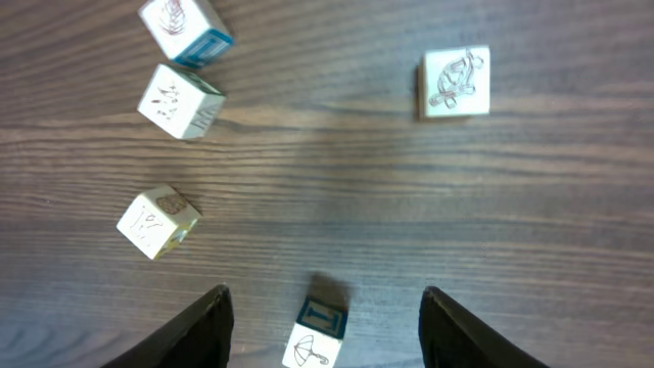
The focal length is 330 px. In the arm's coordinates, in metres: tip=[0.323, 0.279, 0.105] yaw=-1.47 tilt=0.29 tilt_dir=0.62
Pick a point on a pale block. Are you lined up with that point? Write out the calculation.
Pale block: pixel (157, 221)
Spot straight below the gripper: (352, 208)
Error right in the picture ≈ -0.112 m
Error up in the picture ≈ -0.006 m
Picture right, in the arm's axes = (cos(yaw), sin(yaw)) = (cos(-1.47), sin(-1.47)) = (0.101, -0.995)
Picture up, in the arm's axes = (-sin(yaw), cos(yaw)) = (0.995, 0.101)
Move = error right × picture right + error up × picture up = -0.112 × (0.101, -0.995) + (-0.006) × (0.995, 0.101) = (-0.017, 0.111) m
Goal = tip + move = (0.323, 0.279) + (-0.017, 0.111) = (0.306, 0.390) m
Length of the move = √((-0.017)² + 0.111²) = 0.112 m
Lined up (within 0.02 m)? 0.112 ≥ 0.02, so no
